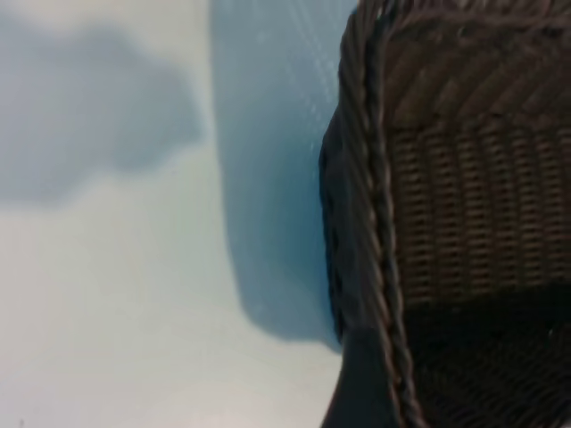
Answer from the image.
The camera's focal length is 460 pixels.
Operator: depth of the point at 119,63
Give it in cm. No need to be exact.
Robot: 24 centimetres
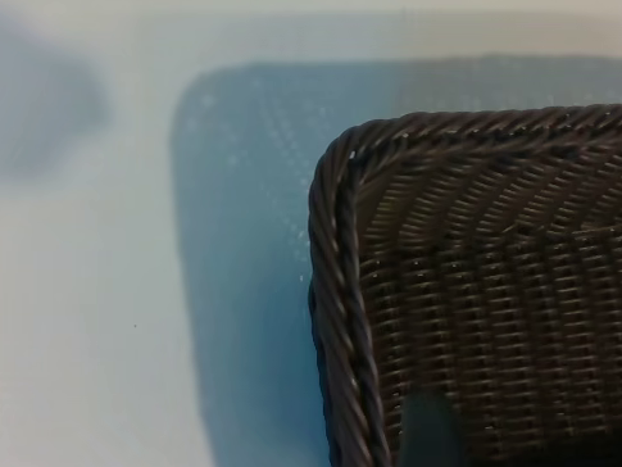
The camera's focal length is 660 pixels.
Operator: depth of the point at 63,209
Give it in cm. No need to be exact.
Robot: 30 centimetres
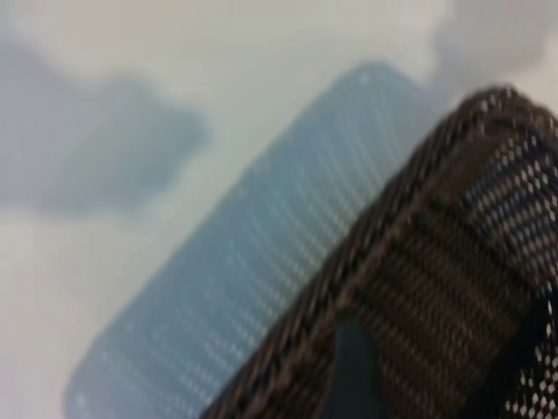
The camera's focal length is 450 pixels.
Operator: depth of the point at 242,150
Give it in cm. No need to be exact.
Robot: 30 centimetres
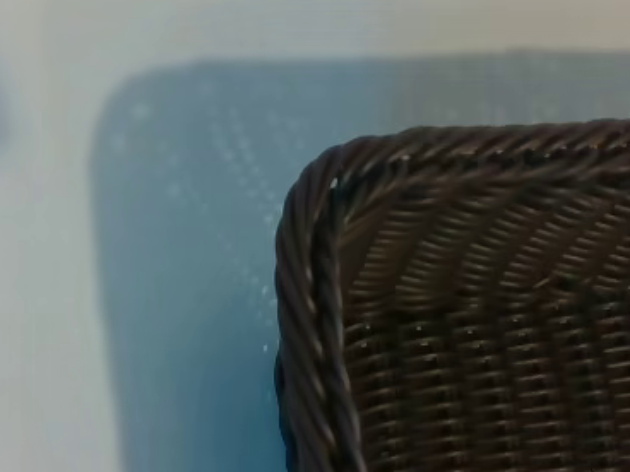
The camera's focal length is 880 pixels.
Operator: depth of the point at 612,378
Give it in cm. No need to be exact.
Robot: 38 centimetres
